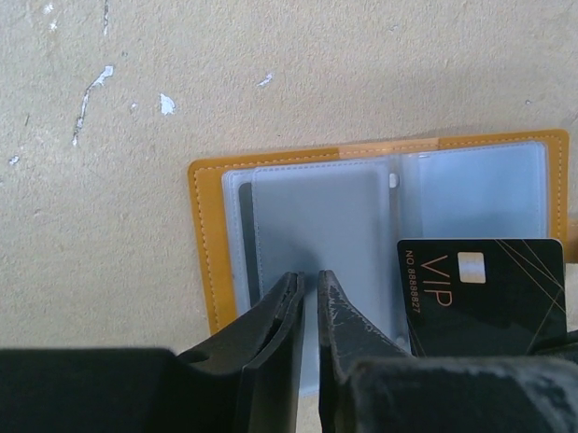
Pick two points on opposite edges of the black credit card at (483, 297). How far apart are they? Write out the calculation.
Real size ≈ 5.2 cm
Edge pixels: (404, 297), (564, 297)
Size in pixels = 564 - 404 = 160 px
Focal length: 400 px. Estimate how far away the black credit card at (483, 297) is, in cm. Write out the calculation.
Depth = focal length · real size / size in pixels = 400 · 5.2 / 160 = 13.0 cm
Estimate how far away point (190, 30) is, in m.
0.141
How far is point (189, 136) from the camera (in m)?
0.147
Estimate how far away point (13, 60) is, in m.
0.129
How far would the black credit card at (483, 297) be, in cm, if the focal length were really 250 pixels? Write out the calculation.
Depth = focal length · real size / size in pixels = 250 · 5.2 / 160 = 8.1 cm
